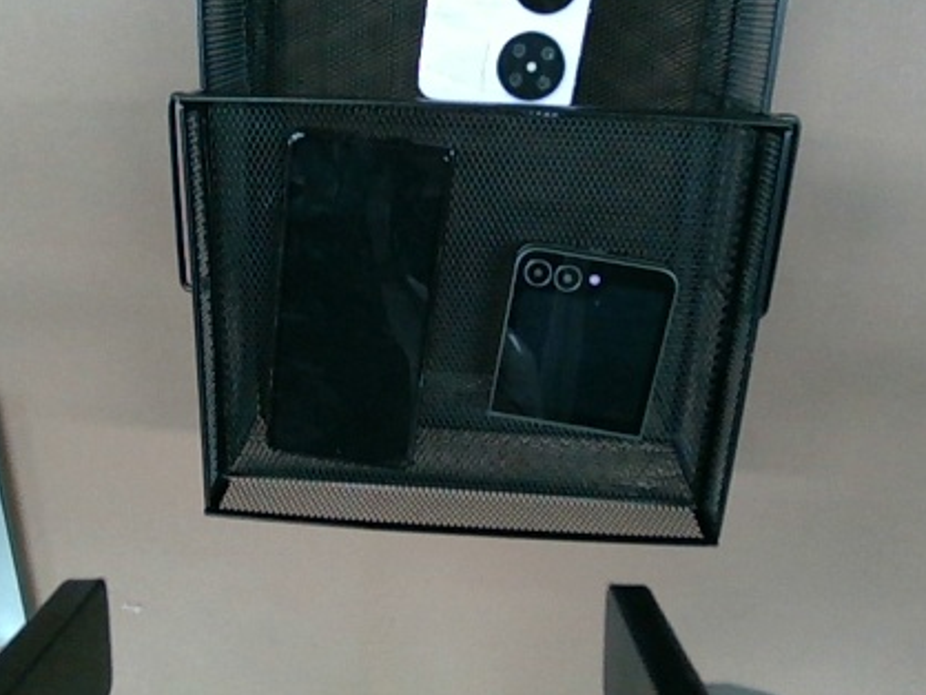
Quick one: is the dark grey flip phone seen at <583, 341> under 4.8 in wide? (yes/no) yes
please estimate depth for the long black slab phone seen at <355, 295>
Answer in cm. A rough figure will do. 38 cm
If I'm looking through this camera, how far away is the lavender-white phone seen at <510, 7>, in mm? 393 mm
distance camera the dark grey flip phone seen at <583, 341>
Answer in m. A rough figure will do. 0.38 m
